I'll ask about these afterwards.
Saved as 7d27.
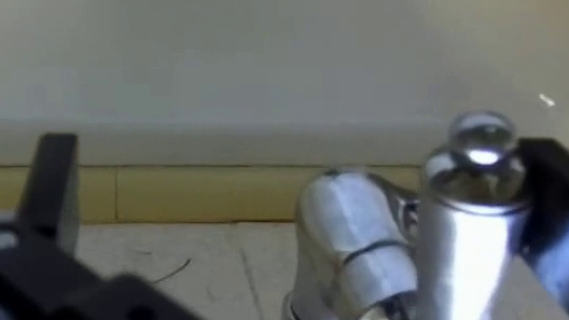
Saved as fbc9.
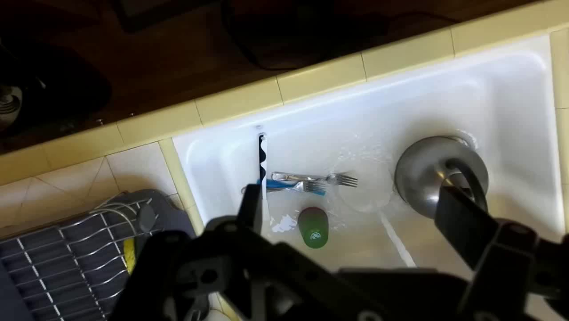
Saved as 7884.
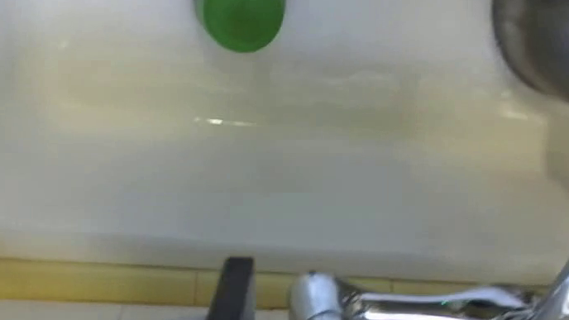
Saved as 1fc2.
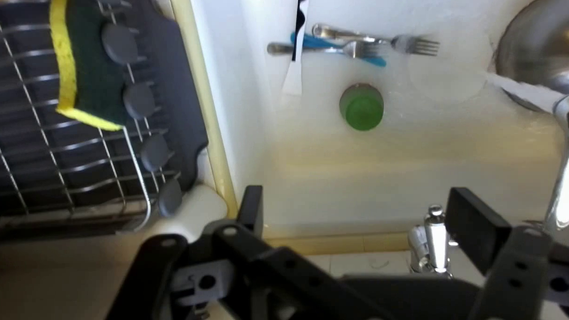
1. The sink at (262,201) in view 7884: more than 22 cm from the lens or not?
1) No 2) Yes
2
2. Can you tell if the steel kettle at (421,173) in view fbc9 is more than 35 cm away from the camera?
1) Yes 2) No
1
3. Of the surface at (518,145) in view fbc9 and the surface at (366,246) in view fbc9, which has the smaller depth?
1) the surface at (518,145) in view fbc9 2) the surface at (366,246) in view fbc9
1
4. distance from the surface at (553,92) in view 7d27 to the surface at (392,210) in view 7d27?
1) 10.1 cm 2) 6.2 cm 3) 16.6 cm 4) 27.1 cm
4
